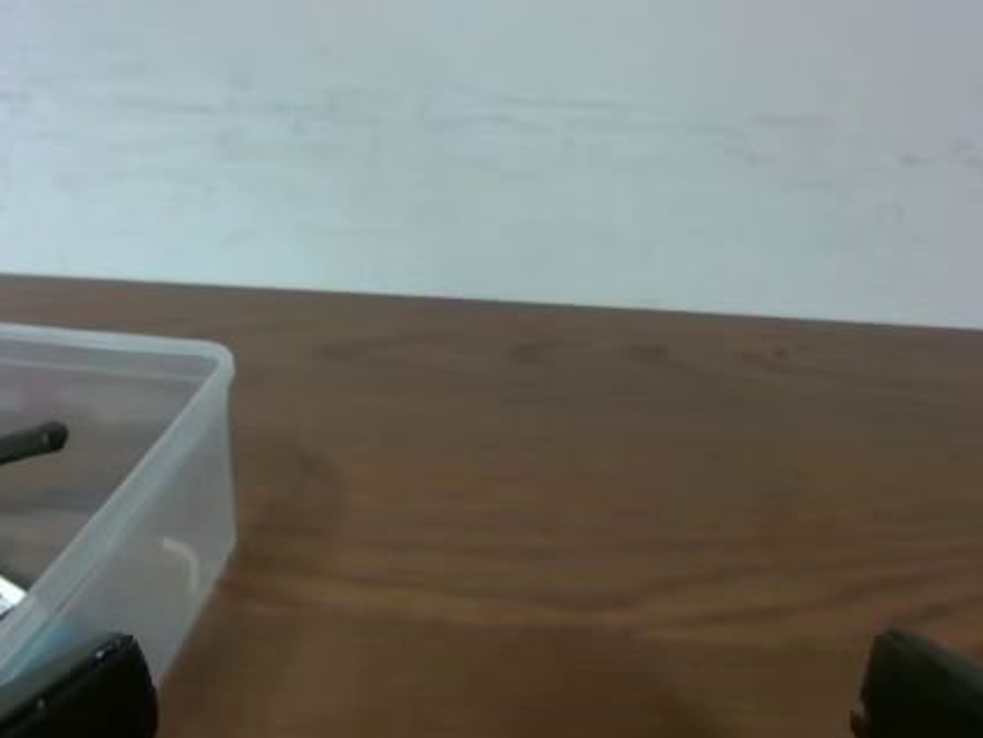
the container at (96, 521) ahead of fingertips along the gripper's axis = 11.9 cm
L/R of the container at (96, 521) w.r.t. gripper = left
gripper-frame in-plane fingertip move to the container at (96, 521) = 11.9 cm to the left / 5.1 cm down
